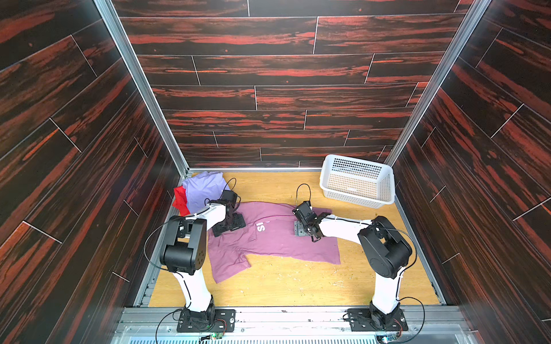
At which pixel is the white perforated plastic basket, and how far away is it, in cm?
(362, 182), 115.9 cm
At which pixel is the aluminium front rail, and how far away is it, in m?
(261, 325), 0.751 m
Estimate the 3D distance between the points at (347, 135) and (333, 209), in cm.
38.3
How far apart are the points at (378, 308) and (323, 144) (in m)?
0.771
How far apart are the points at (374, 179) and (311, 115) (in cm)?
50.7
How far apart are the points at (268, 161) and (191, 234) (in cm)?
77.6
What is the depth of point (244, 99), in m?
0.908
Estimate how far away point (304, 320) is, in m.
0.767
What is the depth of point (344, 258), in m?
0.903
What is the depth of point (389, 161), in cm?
118.2
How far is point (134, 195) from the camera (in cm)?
83.6
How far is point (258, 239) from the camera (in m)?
0.952
